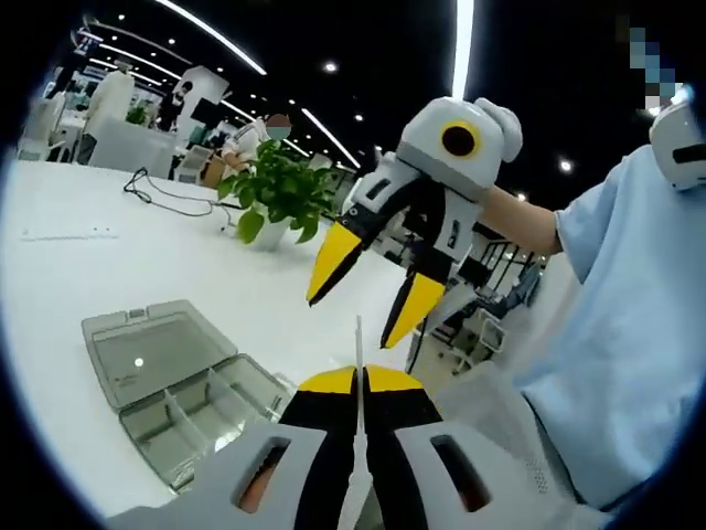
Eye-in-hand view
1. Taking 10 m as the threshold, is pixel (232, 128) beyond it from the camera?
No.
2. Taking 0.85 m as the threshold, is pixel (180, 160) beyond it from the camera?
Yes.
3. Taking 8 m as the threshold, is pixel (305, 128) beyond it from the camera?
No.
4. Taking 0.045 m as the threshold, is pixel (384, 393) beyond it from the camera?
Yes.
